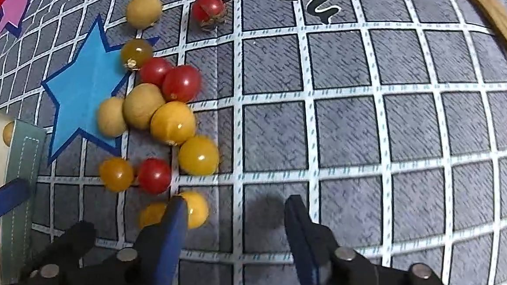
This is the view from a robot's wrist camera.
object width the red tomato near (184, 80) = 2.2 centimeters
